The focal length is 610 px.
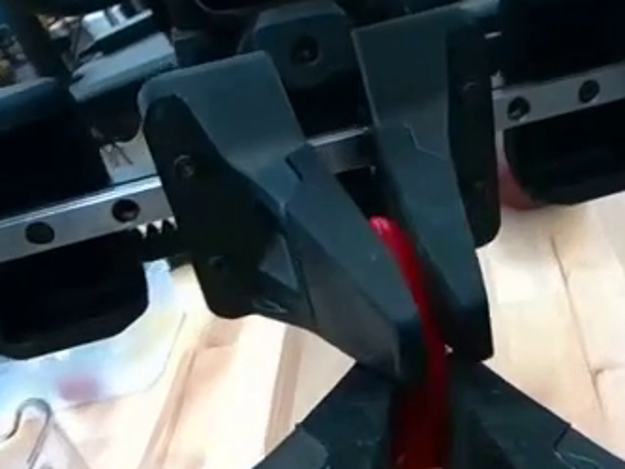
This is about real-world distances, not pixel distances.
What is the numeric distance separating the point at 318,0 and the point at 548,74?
0.207 feet

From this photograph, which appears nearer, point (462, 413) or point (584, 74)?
point (462, 413)

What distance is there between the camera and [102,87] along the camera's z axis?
98.0cm

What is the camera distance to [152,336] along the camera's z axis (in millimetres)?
536

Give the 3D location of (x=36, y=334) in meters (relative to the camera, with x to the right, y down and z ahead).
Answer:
(-0.071, 0.026, 0.160)

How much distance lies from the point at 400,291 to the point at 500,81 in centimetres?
9.0

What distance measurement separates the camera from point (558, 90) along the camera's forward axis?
6.10 inches

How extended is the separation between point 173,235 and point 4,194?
40 millimetres

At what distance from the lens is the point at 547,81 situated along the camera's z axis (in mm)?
155

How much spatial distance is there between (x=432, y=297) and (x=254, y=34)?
0.289ft

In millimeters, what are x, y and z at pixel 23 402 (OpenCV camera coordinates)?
(-255, 149, 549)

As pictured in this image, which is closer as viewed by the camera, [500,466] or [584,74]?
[500,466]

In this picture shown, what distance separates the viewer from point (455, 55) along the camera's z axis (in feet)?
0.437

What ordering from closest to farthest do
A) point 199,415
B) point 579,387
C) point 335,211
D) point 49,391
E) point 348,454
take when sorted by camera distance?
1. point 348,454
2. point 335,211
3. point 579,387
4. point 199,415
5. point 49,391

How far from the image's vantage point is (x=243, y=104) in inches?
5.16

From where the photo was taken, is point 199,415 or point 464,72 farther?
point 199,415

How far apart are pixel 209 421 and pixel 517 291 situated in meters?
0.250

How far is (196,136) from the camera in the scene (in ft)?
0.431

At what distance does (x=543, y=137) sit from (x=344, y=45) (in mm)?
64

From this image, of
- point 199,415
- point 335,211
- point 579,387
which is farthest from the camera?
point 199,415

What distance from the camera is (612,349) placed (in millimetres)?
360

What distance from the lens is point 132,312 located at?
167mm

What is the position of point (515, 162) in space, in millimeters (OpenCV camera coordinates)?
(59, -21, 175)
